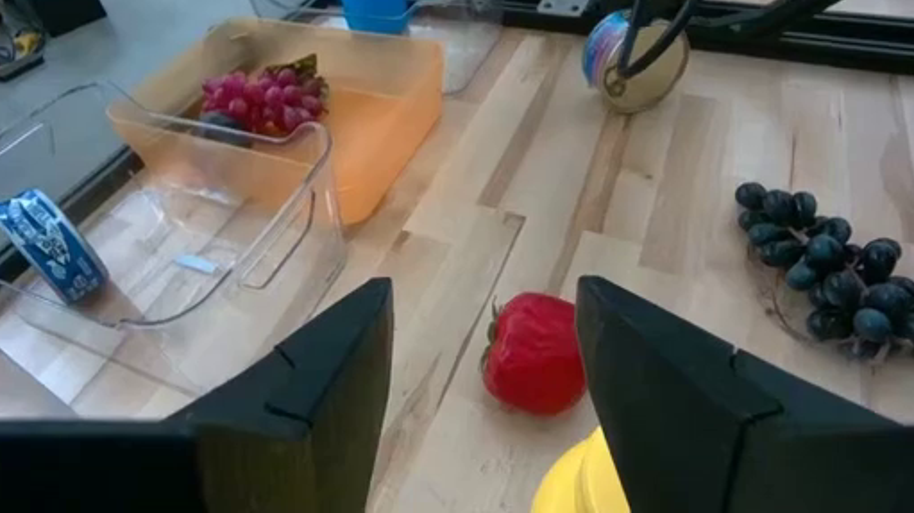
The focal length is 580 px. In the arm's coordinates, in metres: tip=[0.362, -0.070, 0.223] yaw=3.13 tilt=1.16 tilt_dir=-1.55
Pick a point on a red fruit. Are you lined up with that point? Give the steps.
Red fruit: at (532, 360)
Going straight down, the gripper lands: below the image
Error right in the image ≈ 0.024 m
Error up in the image ≈ 0.095 m
Image right, in the arm's axes = (cos(yaw), sin(yaw)) = (cos(3.13), sin(3.13)) = (-1.000, 0.012)
Image up, in the arm's axes = (-sin(yaw), cos(yaw)) = (-0.012, -1.000)
Move = error right * image right + error up * image up = 0.024 * (-1.000, 0.012) + 0.095 * (-0.012, -1.000) = (-0.025, -0.095) m
New position = tip + move = (0.362, -0.070) + (-0.025, -0.095) = (0.337, -0.165) m
Distance to move = sqrt((-0.025)^2 + (-0.095)^2) = 0.098 m
Lined up (within 0.02 m)? 0.098 >= 0.02, so no
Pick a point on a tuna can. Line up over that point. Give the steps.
Tuna can: at (632, 93)
Going straight down, the gripper lands: below the image
Error right in the image ≈ 0.145 m
Error up in the image ≈ 0.369 m
Image right, in the arm's axes = (cos(yaw), sin(yaw)) = (cos(3.13), sin(3.13)) = (-1.000, 0.012)
Image up, in the arm's axes = (-sin(yaw), cos(yaw)) = (-0.012, -1.000)
Move = error right * image right + error up * image up = 0.145 * (-1.000, 0.012) + 0.369 * (-0.012, -1.000) = (-0.149, -0.367) m
New position = tip + move = (0.362, -0.070) + (-0.149, -0.367) = (0.213, -0.437) m
Distance to move = sqrt((-0.149)^2 + (-0.367)^2) = 0.396 m
Lined up before the move (within 0.02 m)? 0.396 >= 0.02, so no
